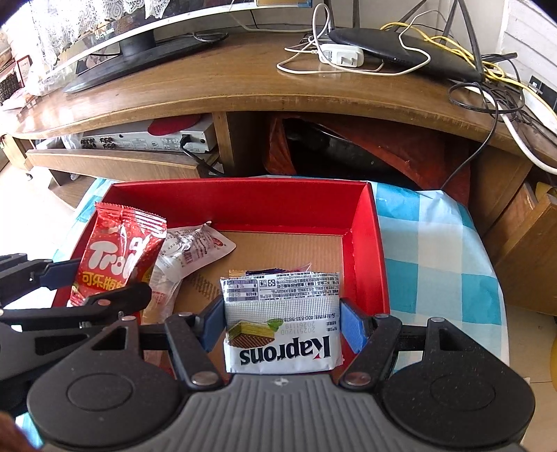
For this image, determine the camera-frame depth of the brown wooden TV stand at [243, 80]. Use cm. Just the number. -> 24.2
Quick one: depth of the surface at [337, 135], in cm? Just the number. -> 31.9
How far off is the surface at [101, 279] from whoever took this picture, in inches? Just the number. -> 5.7
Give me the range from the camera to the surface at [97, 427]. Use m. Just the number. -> 0.032
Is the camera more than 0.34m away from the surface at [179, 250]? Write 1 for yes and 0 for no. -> 0
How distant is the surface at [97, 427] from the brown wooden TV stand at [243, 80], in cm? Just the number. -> 30.0
